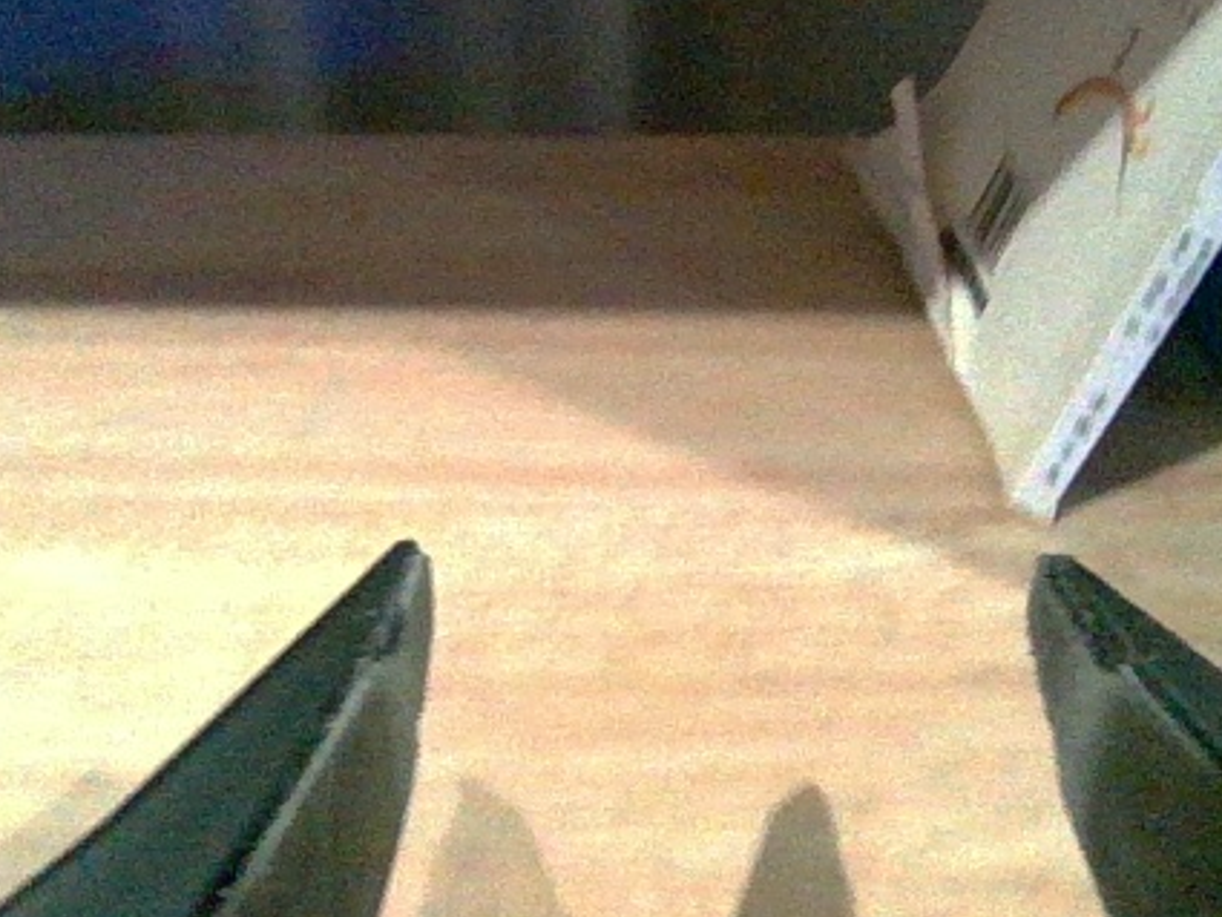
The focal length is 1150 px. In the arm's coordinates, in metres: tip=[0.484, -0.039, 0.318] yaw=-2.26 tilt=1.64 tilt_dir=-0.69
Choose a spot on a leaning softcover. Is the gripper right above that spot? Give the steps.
Leaning softcover: pixel (1145, 76)
Going straight down, the gripper lands: below the picture
Offset right in the picture ≈ 0.090 m
Offset up in the picture ≈ 0.135 m
Picture right, in the arm's axes = (cos(yaw), sin(yaw)) = (cos(-2.26), sin(-2.26)) = (-0.636, -0.772)
Picture up, in the arm's axes = (-sin(yaw), cos(yaw)) = (0.772, -0.636)
Move = offset right × picture right + offset up × picture up = 0.090 × (-0.636, -0.772) + 0.135 × (0.772, -0.636) = (0.047, -0.155) m
Goal = tip + move = (0.484, -0.039) + (0.047, -0.155) = (0.531, -0.194) m
Distance to move = √(0.047² + (-0.155)²) = 0.162 m
Lined up (within 0.02 m)? 0.162 ≥ 0.02, so no
